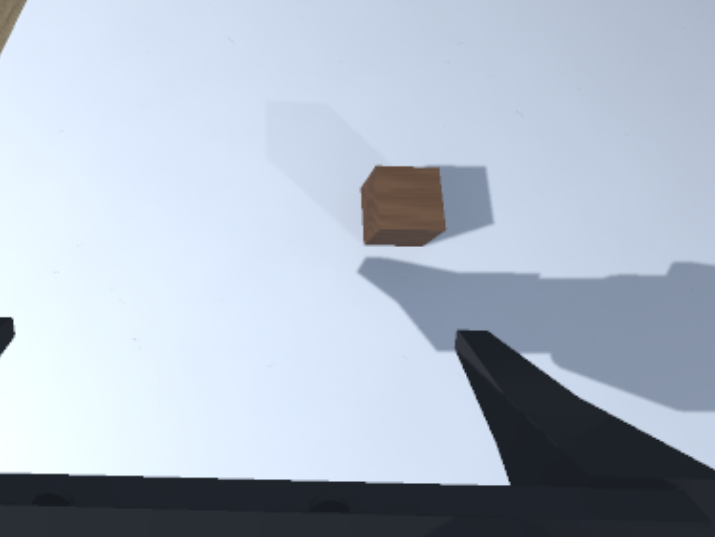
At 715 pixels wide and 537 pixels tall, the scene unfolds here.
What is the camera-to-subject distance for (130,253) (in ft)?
0.741

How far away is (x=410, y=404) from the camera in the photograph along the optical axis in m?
0.242

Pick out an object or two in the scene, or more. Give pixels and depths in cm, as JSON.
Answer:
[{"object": "block", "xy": [402, 207], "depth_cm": 22.9}]

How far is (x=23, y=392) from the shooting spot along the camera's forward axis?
8.12 inches

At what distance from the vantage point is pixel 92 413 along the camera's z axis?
0.211 m

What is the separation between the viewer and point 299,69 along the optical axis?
26.2cm

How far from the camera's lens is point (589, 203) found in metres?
0.282

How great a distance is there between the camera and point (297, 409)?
0.755 ft

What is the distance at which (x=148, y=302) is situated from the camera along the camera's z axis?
22.4 cm

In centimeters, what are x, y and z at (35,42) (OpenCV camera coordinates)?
(-15.5, -10.8, 23.4)
